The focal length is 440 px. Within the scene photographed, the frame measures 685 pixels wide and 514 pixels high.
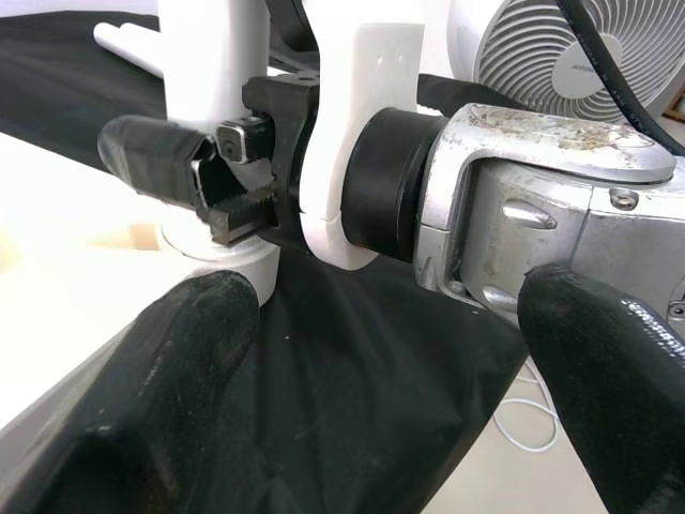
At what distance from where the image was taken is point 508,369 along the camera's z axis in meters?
0.20

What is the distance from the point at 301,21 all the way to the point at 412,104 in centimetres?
3.9

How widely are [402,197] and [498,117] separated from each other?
3.1 centimetres

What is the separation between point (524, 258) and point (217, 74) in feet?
0.36

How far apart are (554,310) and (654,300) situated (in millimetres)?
40

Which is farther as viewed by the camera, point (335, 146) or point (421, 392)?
point (421, 392)

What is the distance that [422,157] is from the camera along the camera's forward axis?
0.360 ft

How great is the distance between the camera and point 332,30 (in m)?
0.10

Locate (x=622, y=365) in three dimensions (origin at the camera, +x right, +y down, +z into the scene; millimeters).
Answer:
(42, 17, 66)

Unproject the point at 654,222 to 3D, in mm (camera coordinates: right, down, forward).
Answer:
(67, -8, 94)

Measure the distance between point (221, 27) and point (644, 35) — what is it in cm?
47.7

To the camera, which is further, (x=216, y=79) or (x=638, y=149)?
(x=216, y=79)

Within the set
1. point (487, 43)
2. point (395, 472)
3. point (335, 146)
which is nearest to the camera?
point (335, 146)

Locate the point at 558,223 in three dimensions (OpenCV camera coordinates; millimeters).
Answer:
(47, -8, 96)

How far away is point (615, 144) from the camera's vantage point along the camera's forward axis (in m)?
0.10

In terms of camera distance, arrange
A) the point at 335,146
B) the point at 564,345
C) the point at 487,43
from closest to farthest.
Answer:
the point at 564,345 → the point at 335,146 → the point at 487,43

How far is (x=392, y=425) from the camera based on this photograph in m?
0.16

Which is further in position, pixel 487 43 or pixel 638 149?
pixel 487 43

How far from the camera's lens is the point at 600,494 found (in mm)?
72

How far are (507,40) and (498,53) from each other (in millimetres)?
14

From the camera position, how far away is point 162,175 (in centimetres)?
12.7

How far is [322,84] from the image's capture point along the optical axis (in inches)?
4.32

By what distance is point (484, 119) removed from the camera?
0.11m
